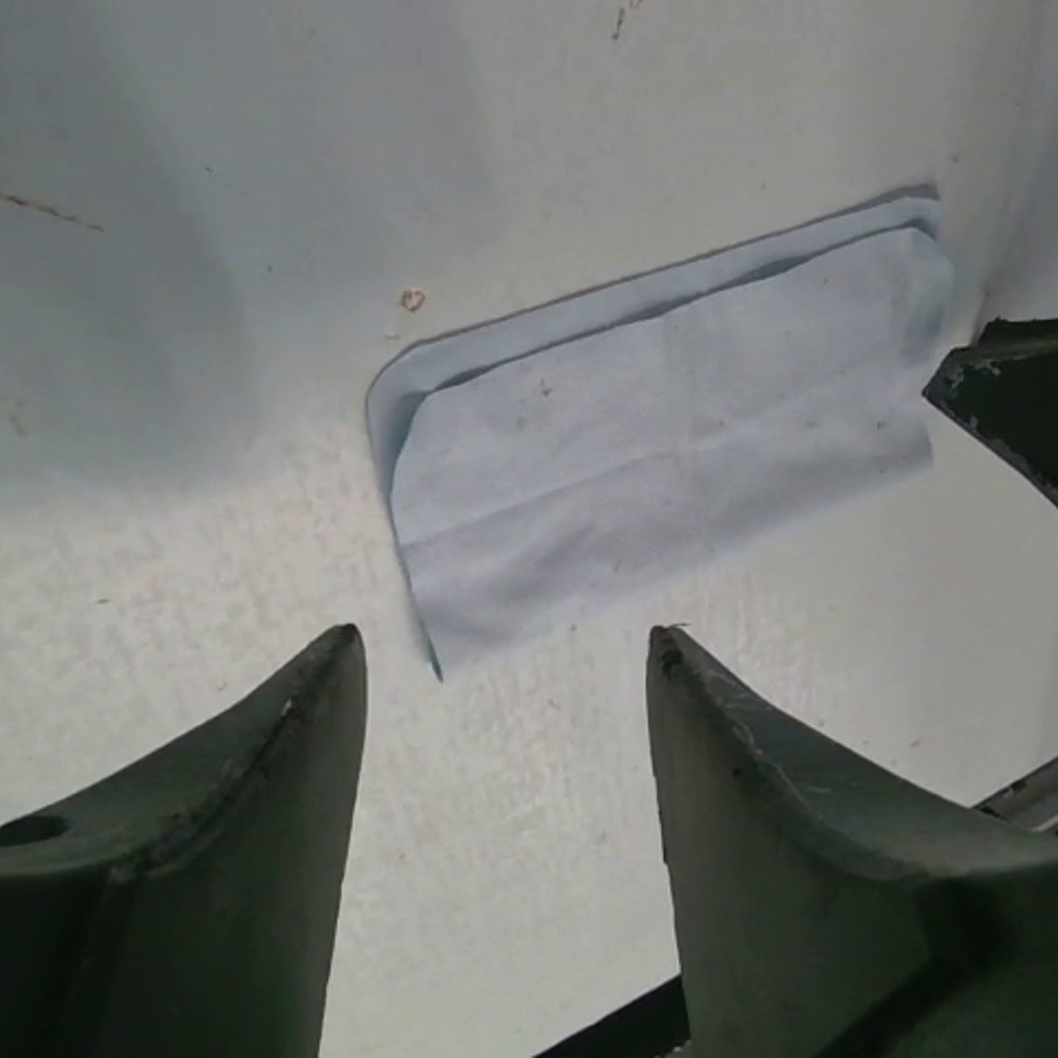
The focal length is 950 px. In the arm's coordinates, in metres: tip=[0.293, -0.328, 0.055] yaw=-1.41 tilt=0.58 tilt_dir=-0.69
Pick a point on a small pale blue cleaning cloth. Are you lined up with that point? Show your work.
Small pale blue cleaning cloth: at (609, 430)
Spot straight below the gripper: (404, 525)
Offset right in the image ~ 0.045 m
Offset up in the image ~ 0.011 m
Image right, in the arm's axes = (cos(yaw), sin(yaw)) = (cos(-1.41), sin(-1.41)) = (0.160, -0.987)
Image up, in the arm's axes = (-sin(yaw), cos(yaw)) = (0.987, 0.160)
Move = offset right * image right + offset up * image up = 0.045 * (0.160, -0.987) + 0.011 * (0.987, 0.160) = (0.018, -0.043) m
Target = tip + move = (0.293, -0.328) + (0.018, -0.043) = (0.311, -0.371) m
Distance to move = sqrt(0.018**2 + (-0.043)**2) = 0.047 m
Lined up (within 0.02 m)? 0.047 >= 0.02, so no
